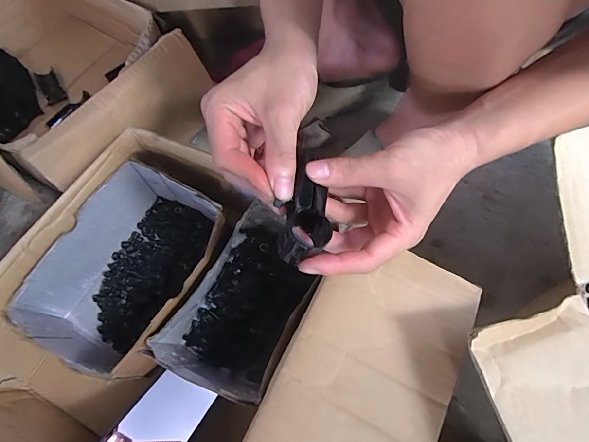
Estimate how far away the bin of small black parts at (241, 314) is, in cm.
41.6
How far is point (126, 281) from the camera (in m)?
0.38
